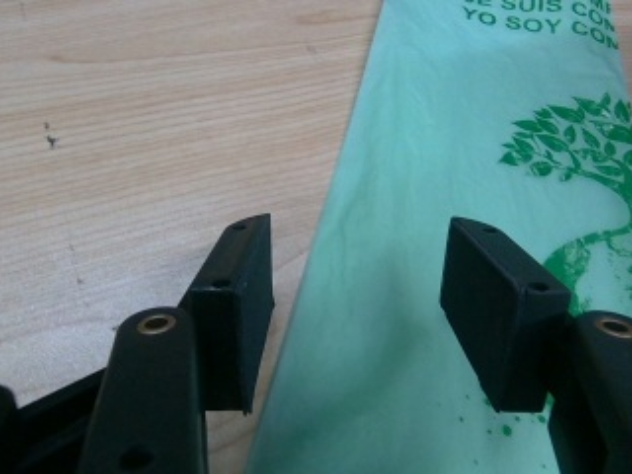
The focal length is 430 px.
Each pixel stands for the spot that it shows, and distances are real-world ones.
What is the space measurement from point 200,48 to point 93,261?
9.2cm

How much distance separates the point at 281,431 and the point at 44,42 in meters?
0.158

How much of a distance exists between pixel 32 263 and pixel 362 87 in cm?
12.1

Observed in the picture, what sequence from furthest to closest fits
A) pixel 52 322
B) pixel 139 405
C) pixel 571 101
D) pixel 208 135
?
pixel 571 101 > pixel 208 135 > pixel 52 322 > pixel 139 405

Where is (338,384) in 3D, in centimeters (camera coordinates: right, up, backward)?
(0.6, -3.7, -10.8)

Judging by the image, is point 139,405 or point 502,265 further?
point 502,265

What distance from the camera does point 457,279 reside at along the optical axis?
0.310ft

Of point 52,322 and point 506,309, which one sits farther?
point 52,322

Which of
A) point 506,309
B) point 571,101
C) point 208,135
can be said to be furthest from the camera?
point 571,101

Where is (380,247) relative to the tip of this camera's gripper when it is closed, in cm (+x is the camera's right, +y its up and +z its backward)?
(0.8, 0.4, -1.4)

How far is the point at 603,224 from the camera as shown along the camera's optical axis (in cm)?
14.0

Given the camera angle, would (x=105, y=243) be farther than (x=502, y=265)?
Yes

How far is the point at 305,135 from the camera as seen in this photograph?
0.146 metres

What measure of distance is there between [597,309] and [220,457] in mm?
113

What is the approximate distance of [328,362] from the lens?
0.362 feet

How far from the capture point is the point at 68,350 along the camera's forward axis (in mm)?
106

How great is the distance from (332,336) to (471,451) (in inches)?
1.70

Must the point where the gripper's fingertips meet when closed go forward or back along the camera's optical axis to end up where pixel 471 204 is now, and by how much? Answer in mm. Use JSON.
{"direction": "forward", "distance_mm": 25}

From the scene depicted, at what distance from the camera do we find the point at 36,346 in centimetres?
10.6

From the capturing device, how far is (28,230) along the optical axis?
0.395ft

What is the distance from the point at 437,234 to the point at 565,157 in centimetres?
6.3

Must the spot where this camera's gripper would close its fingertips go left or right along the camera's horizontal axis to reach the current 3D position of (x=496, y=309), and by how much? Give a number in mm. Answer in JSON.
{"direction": "right", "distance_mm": 23}

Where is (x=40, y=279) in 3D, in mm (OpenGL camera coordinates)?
(-73, -11, -114)

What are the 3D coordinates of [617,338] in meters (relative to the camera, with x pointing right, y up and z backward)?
(0.046, -0.016, -0.065)

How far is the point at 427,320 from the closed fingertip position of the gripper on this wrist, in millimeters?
26

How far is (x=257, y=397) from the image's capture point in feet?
0.346

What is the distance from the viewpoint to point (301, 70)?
162 millimetres
